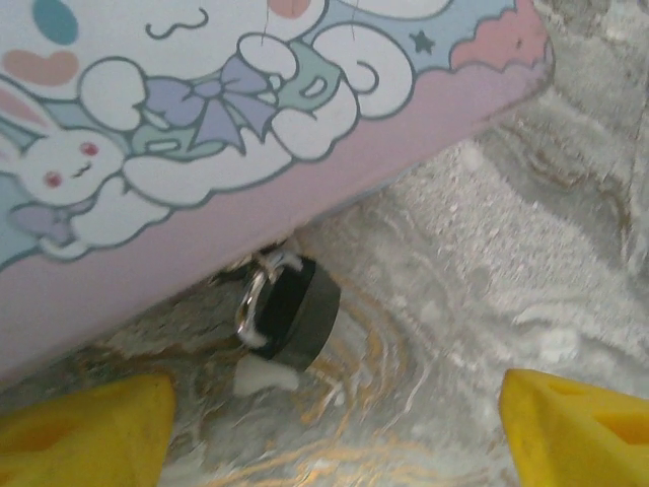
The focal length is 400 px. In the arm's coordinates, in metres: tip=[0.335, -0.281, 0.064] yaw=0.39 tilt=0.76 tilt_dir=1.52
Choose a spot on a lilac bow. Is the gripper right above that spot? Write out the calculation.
Lilac bow: pixel (39, 220)
Where the gripper would land: (284, 375)
Gap right in the image ≈ -0.055 m
Gap up in the image ≈ 0.028 m
Image right, in the arm's axes = (cos(yaw), sin(yaw)) = (cos(0.39), sin(0.39)) = (0.925, 0.380)
Image up, in the arm's axes = (-sin(yaw), cos(yaw)) = (-0.380, 0.925)
Move = gap right × image right + gap up × image up = -0.055 × (0.925, 0.380) + 0.028 × (-0.380, 0.925) = (-0.062, 0.005) m
Target = tip + move = (0.335, -0.281) + (-0.062, 0.005) = (0.273, -0.276) m
Length of the move = √((-0.062)² + 0.005²) = 0.062 m
Lined up (within 0.02 m)? 0.062 ≥ 0.02, so no
